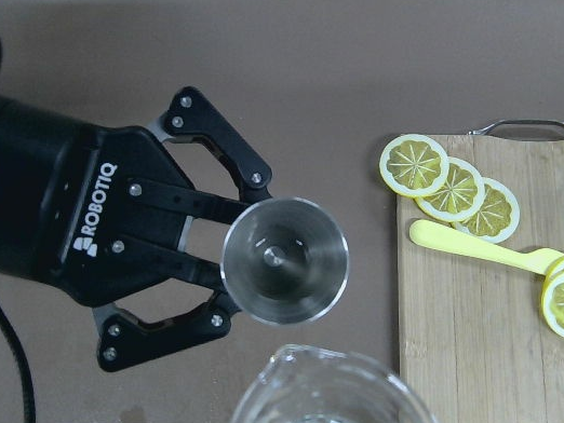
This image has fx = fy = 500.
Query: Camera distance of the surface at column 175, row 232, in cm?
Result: 22.1
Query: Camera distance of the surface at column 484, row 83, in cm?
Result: 47.1
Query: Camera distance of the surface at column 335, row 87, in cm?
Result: 47.8
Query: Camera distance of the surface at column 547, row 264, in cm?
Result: 40.5
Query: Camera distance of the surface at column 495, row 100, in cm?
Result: 46.6
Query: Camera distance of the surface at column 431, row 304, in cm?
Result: 41.0
